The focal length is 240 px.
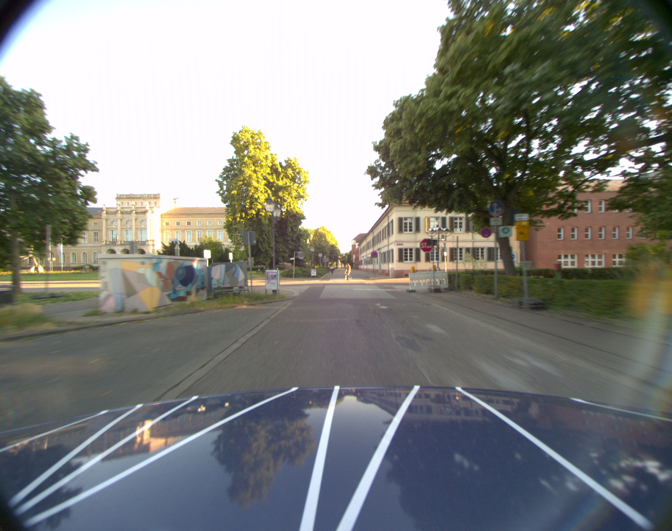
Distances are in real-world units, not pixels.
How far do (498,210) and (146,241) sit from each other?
86658 mm

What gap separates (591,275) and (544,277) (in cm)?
296

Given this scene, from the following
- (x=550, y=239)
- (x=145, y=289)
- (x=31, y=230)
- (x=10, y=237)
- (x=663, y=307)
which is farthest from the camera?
(x=550, y=239)

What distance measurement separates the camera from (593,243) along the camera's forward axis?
1038 inches

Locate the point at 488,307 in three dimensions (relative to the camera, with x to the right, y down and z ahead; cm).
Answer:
(550, 143, 858)

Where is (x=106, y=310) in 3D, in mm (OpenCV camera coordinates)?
(-6736, 1238, 6894)

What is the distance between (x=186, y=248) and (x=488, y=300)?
3742cm

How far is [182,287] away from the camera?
836 cm

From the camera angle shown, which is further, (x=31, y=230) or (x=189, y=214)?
(x=189, y=214)

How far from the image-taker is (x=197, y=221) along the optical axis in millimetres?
73215

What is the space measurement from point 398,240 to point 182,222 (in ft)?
238

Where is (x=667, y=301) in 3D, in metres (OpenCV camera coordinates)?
(6.37, 0.64, 4.55)

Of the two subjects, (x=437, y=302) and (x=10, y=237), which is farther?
(x=10, y=237)

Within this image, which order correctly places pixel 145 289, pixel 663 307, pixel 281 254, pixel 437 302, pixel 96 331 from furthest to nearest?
pixel 281 254 → pixel 437 302 → pixel 145 289 → pixel 96 331 → pixel 663 307

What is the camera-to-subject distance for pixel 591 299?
19.7 ft

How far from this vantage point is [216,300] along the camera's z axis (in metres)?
9.09

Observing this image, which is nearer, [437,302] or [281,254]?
[437,302]

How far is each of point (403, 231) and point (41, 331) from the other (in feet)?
85.9

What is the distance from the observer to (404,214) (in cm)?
2666

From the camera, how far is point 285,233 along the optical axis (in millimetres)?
36609

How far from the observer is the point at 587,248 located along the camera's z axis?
86.6 ft

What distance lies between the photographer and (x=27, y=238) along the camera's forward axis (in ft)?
34.1

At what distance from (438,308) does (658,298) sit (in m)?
5.14
